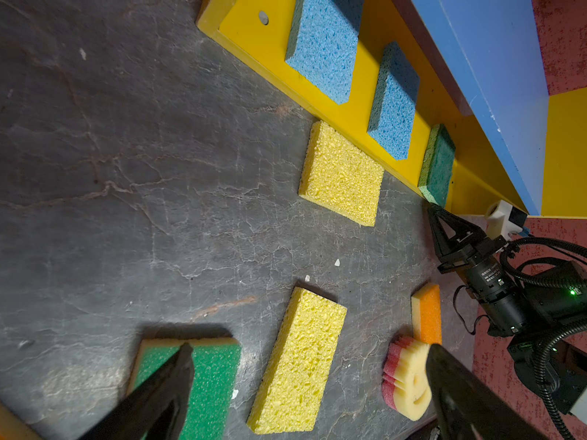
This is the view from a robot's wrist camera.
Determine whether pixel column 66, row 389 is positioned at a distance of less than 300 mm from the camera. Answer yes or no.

yes

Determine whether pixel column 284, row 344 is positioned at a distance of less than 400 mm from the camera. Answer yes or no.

yes

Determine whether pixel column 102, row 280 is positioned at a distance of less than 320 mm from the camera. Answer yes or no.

yes

